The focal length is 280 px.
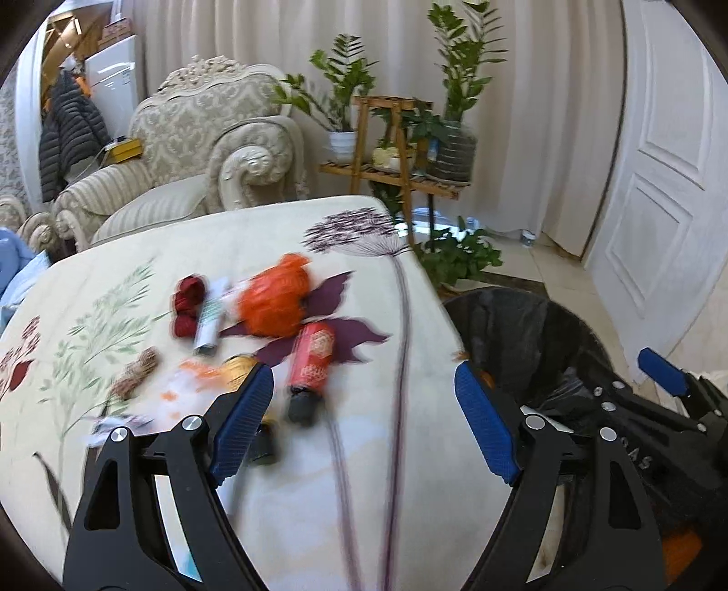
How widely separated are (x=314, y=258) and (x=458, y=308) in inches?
7.72

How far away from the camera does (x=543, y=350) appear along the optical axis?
13.29 inches

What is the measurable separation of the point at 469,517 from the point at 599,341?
1.018ft

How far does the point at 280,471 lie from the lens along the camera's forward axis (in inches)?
5.19

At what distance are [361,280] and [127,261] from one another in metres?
0.359

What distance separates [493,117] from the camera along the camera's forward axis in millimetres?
1158

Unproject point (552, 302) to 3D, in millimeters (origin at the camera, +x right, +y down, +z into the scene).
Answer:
(265, 13, 333)

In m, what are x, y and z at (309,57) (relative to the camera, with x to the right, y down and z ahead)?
(-0.314, -1.330, 1.142)

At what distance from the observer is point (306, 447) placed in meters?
0.144

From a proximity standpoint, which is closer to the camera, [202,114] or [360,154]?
[360,154]

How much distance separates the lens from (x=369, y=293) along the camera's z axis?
243 mm

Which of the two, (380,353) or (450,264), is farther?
(450,264)

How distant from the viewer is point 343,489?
0.408 ft

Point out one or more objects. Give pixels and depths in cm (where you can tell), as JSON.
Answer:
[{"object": "table", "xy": [319, 455], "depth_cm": 14.0}, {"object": "ornate armchair", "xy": [205, 150]}, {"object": "red tube", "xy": [312, 362], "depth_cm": 16.8}, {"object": "white tube", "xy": [209, 318], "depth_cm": 20.8}, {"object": "orange plastic bag", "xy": [275, 298], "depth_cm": 18.9}]

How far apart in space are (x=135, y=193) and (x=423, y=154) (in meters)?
1.496

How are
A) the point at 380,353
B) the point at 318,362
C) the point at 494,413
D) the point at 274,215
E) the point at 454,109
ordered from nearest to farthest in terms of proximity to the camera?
the point at 494,413, the point at 318,362, the point at 380,353, the point at 274,215, the point at 454,109

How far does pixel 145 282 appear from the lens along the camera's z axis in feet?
0.872

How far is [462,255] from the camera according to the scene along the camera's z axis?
97.5 cm
